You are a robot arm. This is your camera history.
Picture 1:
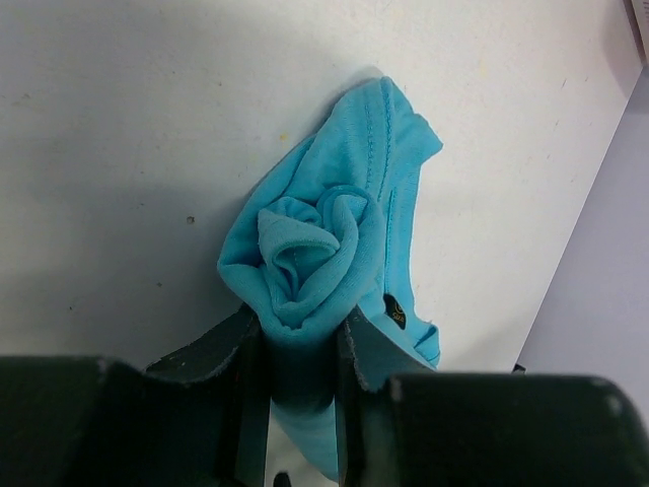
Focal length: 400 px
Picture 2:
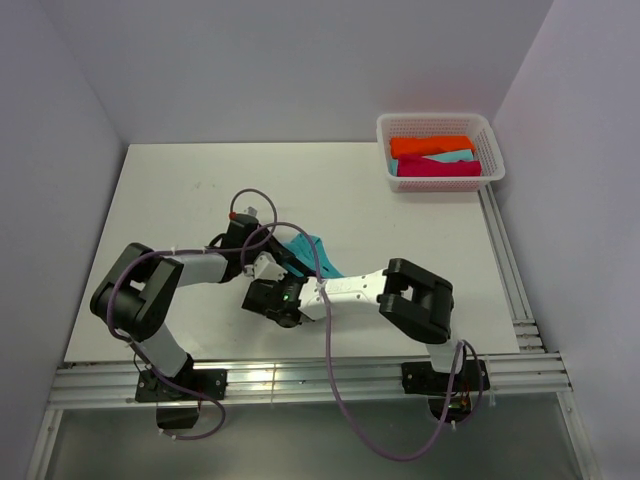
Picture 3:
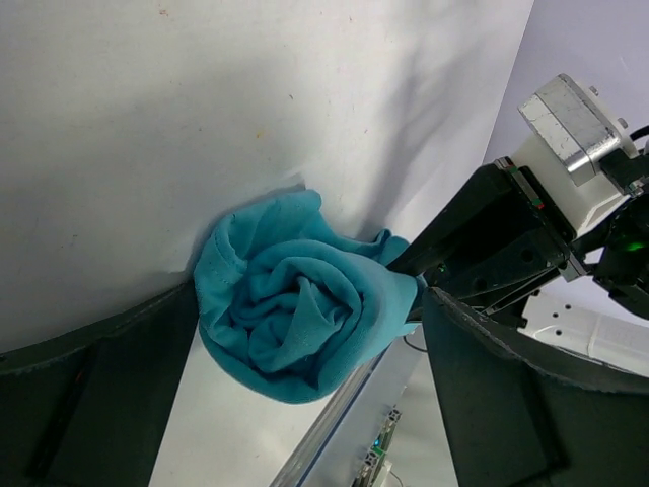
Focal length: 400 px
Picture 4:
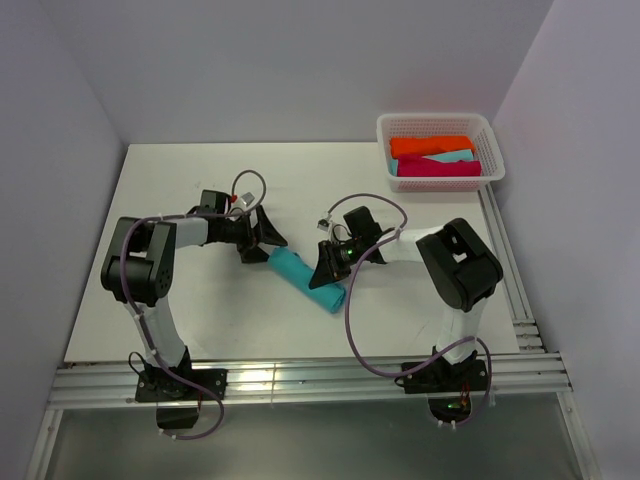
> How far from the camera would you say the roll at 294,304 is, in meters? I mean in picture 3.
0.150 metres or so.
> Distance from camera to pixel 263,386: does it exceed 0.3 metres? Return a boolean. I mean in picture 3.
false
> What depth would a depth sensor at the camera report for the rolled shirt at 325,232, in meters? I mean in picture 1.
The rolled shirt at 325,232 sits about 0.129 metres away.
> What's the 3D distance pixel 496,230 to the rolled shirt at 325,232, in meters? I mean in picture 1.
I get 0.254 metres.
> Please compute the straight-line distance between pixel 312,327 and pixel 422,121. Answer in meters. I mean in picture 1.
About 0.112 metres.
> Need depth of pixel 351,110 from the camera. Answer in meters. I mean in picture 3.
Looks like 0.204 metres.
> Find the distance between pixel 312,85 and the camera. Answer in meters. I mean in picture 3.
0.166 metres, roughly.
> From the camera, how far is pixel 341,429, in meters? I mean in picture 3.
Around 0.509 metres.
